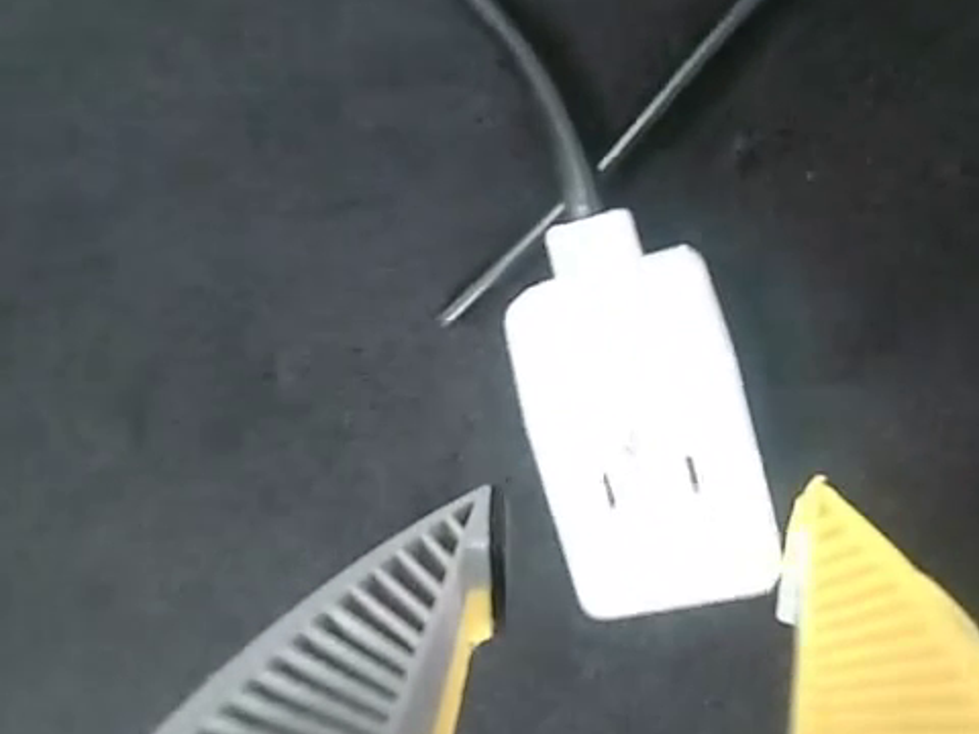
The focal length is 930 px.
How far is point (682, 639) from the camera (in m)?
0.17
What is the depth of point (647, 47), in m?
0.13
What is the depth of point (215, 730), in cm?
8.4
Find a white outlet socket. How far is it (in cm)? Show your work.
Position in the image: (641, 437)
Endpoints: (586, 219), (685, 606)
Span in the image = √((685 − 586)² + (606 − 219)²) = 399 px
Actual span ≈ 5.3 cm
Distance = focal length × actual span ÷ span in the image = 930 × 5.3 ÷ 399 = 12.4 cm
